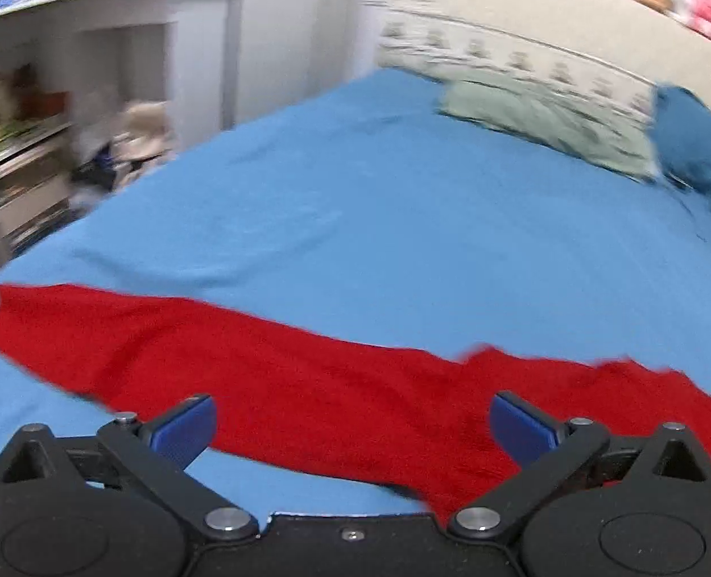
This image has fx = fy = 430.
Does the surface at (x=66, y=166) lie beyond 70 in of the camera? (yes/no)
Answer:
no
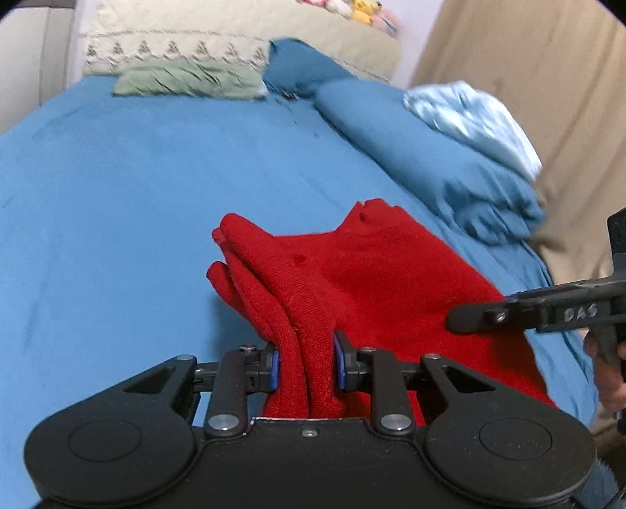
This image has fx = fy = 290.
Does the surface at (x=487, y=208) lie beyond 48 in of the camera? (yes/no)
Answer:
no
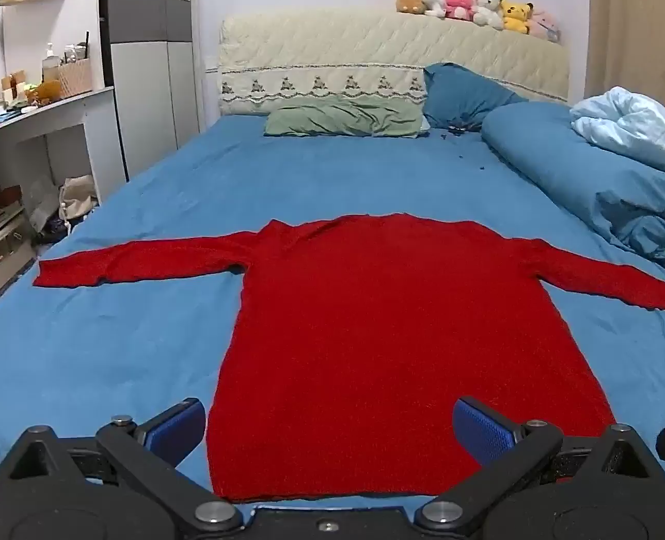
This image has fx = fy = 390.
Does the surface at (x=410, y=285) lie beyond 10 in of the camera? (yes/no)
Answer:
yes
